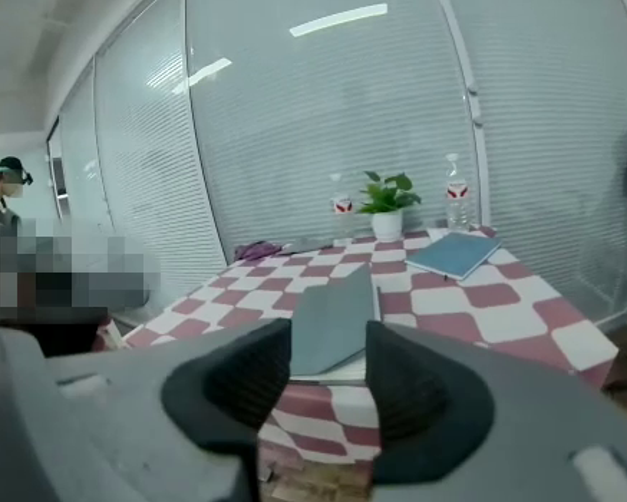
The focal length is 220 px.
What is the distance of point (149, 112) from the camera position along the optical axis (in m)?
0.871

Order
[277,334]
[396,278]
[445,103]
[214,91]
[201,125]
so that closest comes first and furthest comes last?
1. [277,334]
2. [396,278]
3. [445,103]
4. [214,91]
5. [201,125]

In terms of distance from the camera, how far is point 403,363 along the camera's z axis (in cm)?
7.7

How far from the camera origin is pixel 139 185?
106.7 cm

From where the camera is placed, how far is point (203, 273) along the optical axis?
1.110 metres

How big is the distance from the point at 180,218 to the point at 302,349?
1.043 meters

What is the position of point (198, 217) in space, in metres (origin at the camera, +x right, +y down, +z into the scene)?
(-0.557, -0.150, 0.982)

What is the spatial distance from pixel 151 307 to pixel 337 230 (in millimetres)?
1592

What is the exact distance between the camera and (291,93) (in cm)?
65.5

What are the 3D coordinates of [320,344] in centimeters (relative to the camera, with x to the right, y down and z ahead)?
(0.9, 12.8, 29.0)

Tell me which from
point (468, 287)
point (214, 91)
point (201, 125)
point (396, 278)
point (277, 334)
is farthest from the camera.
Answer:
point (201, 125)

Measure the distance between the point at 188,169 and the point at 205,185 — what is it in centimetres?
13.2

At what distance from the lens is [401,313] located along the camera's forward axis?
1.081ft

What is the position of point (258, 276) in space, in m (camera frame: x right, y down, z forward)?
(-0.153, 0.072, 0.611)

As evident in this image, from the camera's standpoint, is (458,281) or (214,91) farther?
(214,91)

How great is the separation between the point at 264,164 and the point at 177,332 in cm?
64.3

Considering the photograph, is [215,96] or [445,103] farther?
[215,96]

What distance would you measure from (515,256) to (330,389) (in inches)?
32.73

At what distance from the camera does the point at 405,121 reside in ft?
1.917

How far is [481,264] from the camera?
379 millimetres

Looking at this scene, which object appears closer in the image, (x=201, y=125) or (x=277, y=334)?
(x=277, y=334)

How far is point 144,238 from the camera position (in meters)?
1.208

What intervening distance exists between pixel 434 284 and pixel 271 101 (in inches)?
31.38
